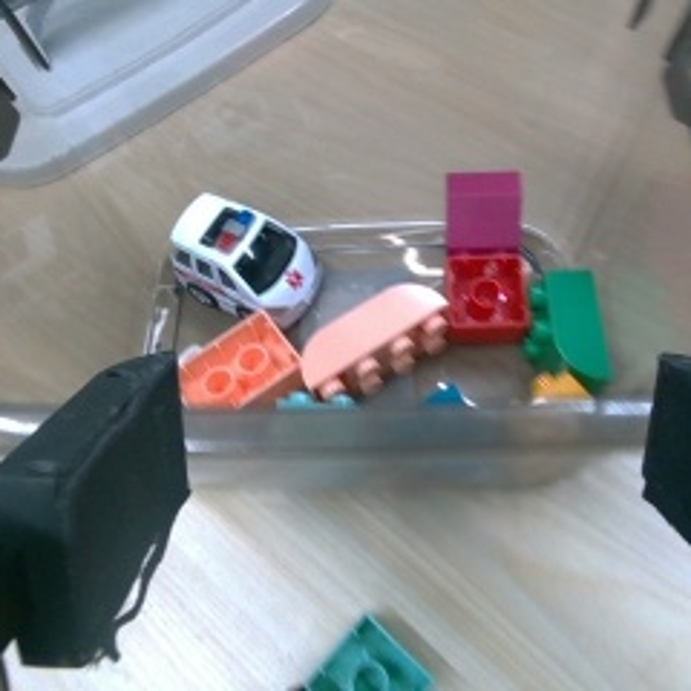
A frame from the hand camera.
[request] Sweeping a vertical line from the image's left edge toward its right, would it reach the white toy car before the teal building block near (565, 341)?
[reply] Yes
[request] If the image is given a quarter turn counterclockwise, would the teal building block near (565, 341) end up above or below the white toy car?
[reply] Above
